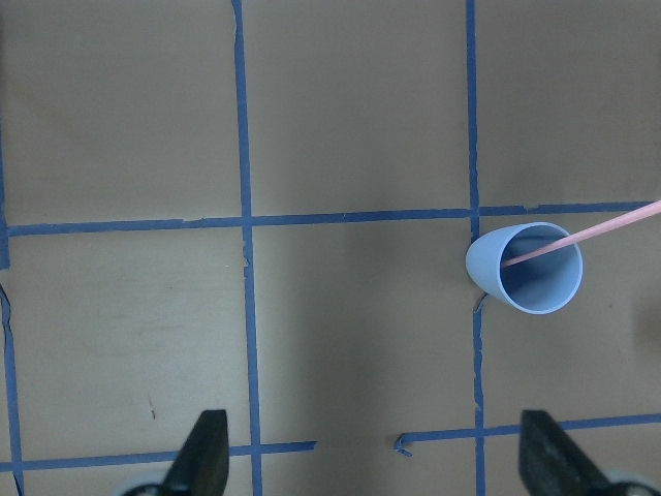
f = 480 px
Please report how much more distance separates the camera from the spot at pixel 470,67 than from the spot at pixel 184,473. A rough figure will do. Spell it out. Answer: thirty-nine centimetres
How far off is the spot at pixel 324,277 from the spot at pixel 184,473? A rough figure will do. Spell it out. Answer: thirty-nine centimetres
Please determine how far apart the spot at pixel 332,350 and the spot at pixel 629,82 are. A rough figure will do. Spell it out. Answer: forty-three centimetres
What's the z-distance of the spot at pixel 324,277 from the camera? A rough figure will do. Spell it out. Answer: fifty centimetres
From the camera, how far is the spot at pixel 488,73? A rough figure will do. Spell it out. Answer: fifty centimetres
